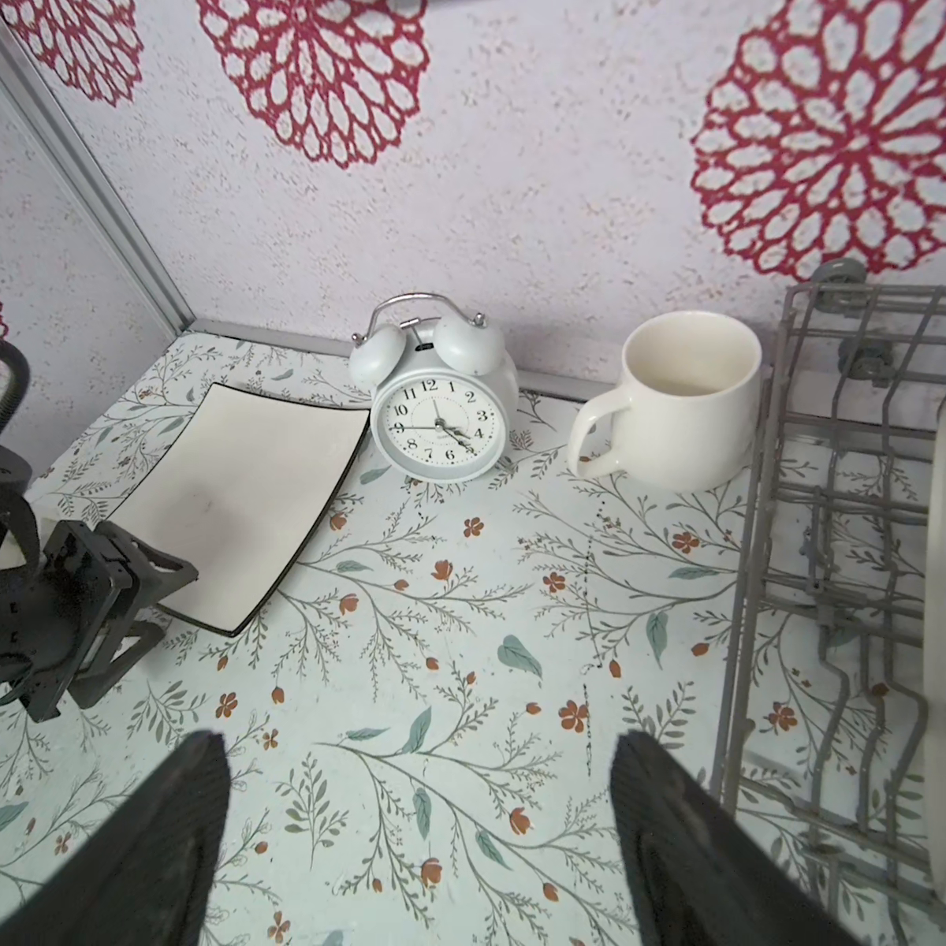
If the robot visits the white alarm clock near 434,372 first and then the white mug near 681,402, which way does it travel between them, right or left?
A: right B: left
A
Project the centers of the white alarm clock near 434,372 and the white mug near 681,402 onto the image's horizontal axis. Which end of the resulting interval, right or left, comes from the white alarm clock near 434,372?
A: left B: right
A
